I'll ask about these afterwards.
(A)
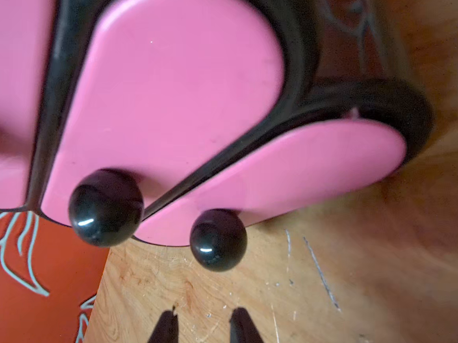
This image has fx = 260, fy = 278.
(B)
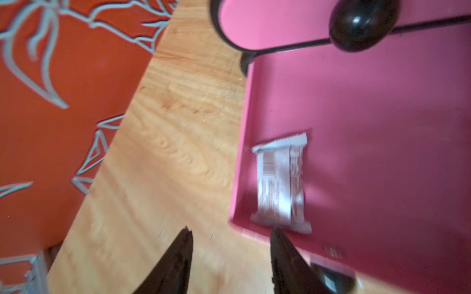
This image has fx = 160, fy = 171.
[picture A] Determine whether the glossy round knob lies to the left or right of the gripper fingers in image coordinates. Left
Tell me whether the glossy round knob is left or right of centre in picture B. Right
